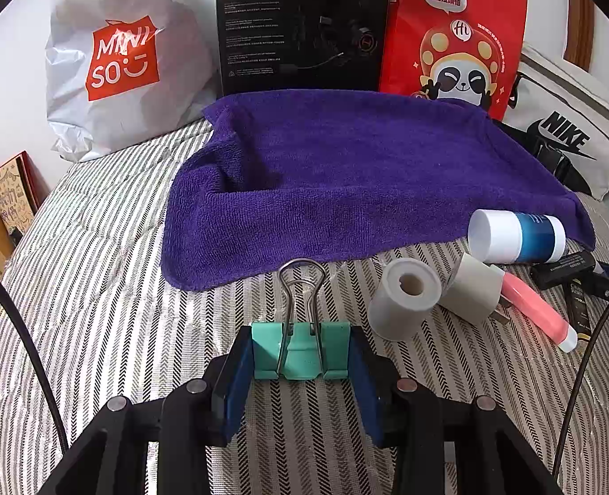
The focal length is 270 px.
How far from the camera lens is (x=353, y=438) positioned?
0.09m

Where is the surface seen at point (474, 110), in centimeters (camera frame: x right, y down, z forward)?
(23.6, -19.4, 29.0)

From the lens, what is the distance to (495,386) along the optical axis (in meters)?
0.10

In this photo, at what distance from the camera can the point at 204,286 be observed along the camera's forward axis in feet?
0.46

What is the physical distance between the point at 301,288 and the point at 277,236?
0.03 meters

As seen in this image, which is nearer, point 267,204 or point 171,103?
point 267,204

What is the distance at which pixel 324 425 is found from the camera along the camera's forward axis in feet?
0.31

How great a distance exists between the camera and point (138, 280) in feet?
0.47

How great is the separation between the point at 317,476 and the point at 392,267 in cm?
9.6

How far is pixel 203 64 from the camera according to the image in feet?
0.86

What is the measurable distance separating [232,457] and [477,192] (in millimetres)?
197

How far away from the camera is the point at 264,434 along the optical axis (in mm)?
92

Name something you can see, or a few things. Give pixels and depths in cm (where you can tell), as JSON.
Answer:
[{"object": "red panda bag", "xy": [451, 35]}, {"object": "teal binder clip", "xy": [300, 349], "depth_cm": 10.9}, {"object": "Minisome bag", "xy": [123, 53]}, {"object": "purple towel", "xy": [349, 177], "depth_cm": 20.7}, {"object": "black headset box", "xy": [300, 22]}]

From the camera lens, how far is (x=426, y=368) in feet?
0.37

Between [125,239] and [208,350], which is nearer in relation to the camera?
[208,350]

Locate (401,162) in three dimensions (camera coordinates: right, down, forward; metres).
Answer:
(0.088, -0.078, 0.229)

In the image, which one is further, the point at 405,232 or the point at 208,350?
the point at 405,232

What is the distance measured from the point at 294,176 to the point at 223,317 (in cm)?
12.3
